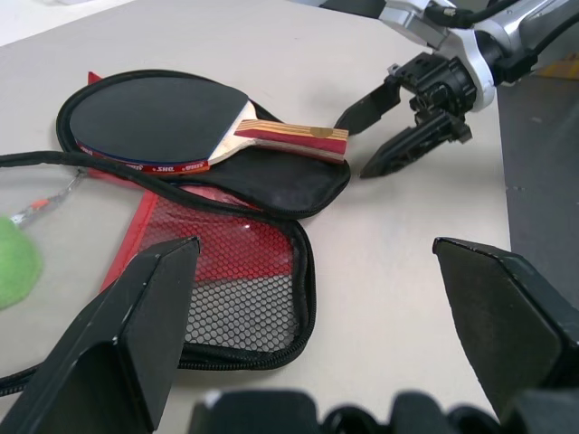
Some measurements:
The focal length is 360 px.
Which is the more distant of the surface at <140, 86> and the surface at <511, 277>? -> The surface at <140, 86>
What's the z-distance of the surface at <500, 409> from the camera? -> About 7.2 cm
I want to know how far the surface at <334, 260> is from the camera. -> About 25.0 cm
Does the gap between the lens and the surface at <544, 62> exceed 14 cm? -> Yes
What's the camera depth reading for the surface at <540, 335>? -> About 6.3 cm
